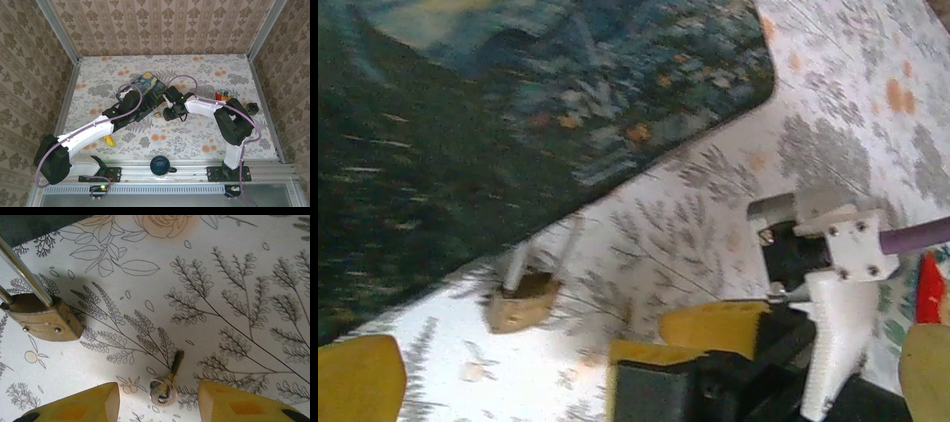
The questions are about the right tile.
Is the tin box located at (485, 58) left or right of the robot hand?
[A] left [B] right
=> [A]
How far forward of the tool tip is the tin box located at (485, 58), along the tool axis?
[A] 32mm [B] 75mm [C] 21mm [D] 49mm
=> [B]
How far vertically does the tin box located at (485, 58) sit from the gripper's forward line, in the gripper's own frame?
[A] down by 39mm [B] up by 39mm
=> [B]
